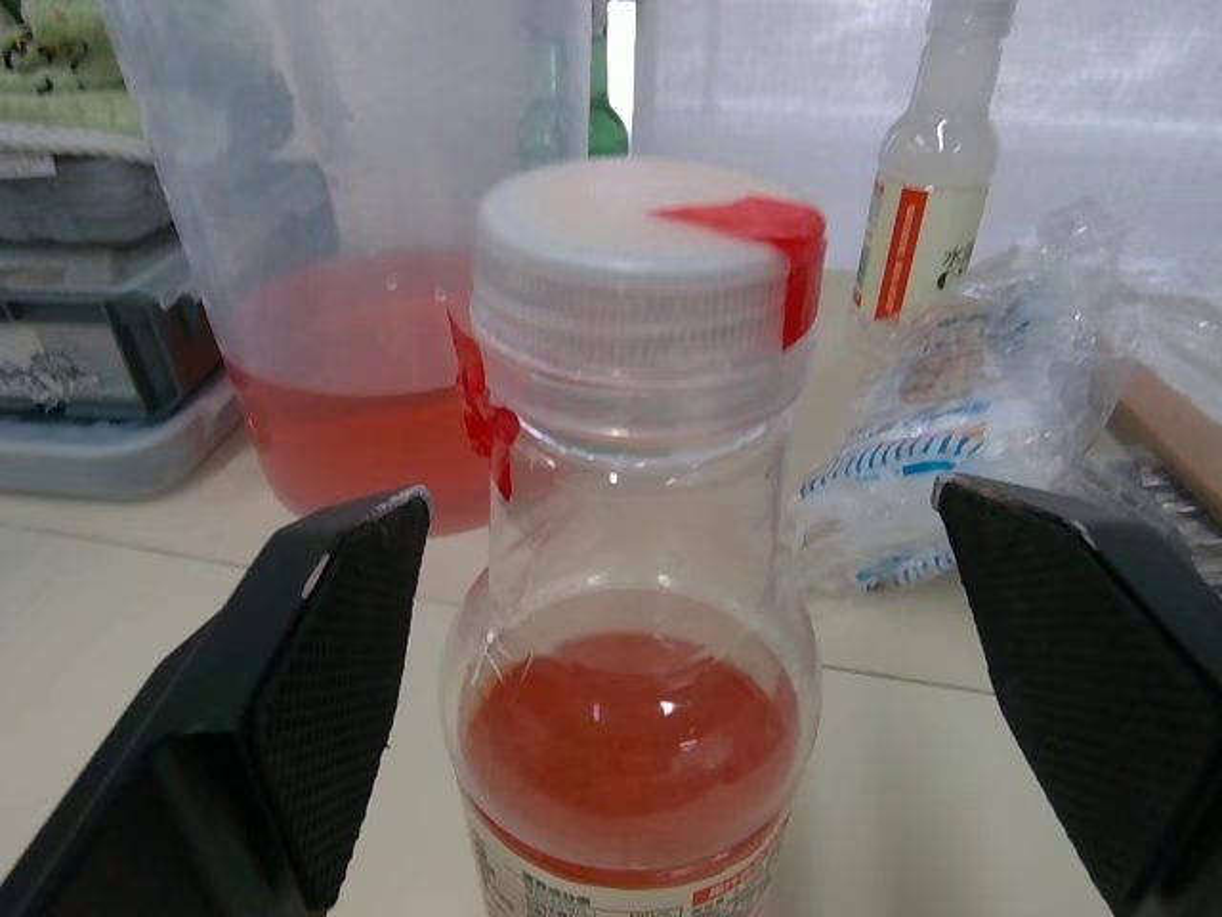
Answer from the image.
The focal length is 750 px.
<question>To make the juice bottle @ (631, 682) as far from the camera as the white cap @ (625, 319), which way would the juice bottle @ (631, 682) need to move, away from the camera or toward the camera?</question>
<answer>toward the camera</answer>
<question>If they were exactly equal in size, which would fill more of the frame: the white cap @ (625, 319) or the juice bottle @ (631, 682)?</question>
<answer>the white cap</answer>
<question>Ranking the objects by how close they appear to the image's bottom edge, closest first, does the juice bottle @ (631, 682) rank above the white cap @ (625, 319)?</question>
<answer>yes</answer>
